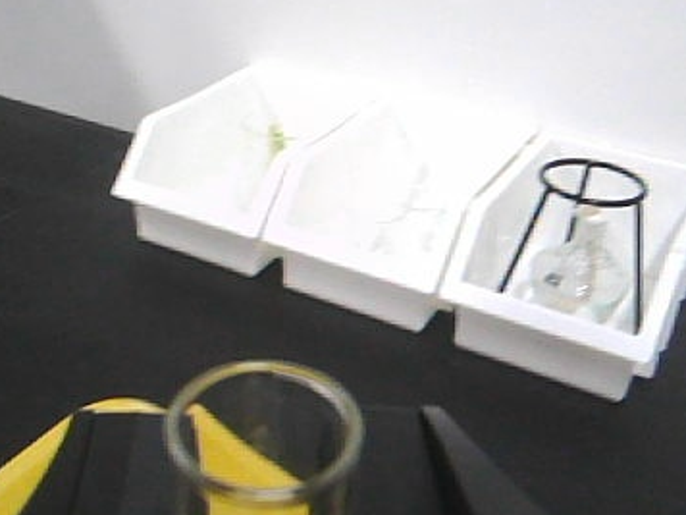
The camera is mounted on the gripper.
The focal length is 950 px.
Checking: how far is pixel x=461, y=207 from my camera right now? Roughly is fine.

77 cm

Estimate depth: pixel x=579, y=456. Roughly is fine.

69 cm

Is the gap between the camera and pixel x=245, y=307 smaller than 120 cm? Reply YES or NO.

YES

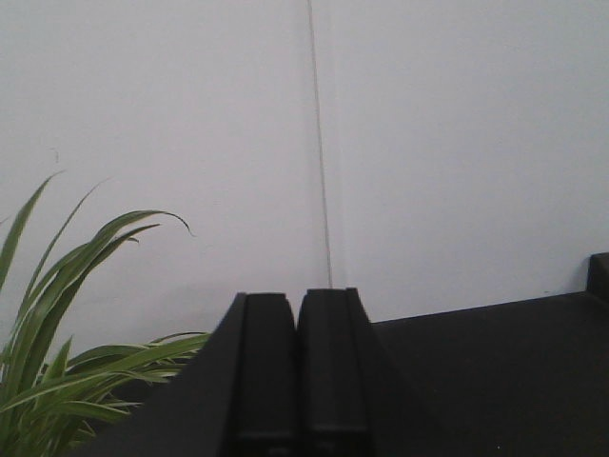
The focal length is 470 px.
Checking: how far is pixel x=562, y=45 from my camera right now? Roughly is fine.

71 cm

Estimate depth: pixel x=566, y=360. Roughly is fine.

66 cm

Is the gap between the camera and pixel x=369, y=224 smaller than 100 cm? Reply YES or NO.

YES

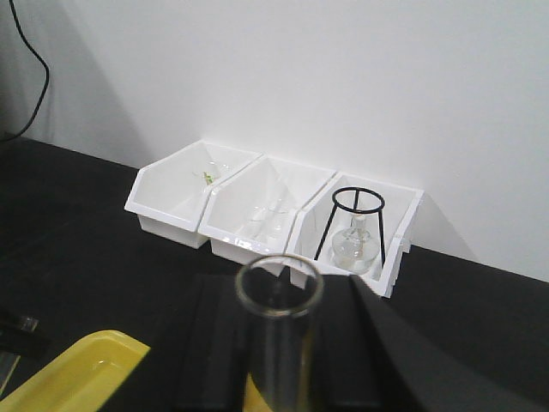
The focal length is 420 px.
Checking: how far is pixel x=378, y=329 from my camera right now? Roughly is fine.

9 cm

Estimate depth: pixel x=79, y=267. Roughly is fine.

71 cm

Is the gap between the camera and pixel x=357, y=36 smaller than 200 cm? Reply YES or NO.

YES

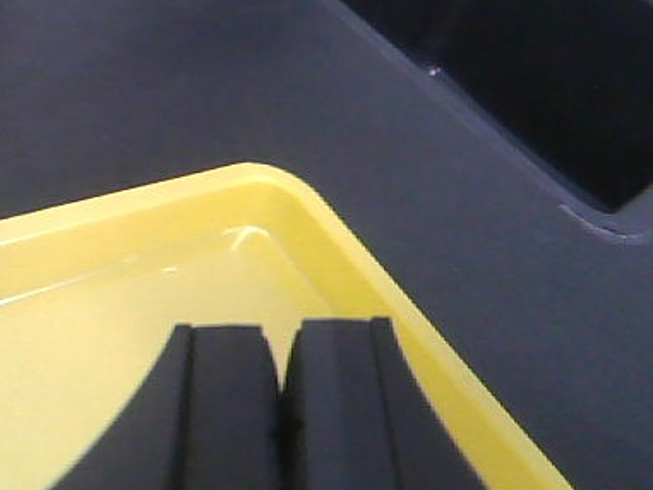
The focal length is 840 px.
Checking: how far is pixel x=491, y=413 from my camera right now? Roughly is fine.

44 cm

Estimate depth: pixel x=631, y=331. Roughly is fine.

57 cm

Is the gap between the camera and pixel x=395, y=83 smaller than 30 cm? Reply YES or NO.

NO

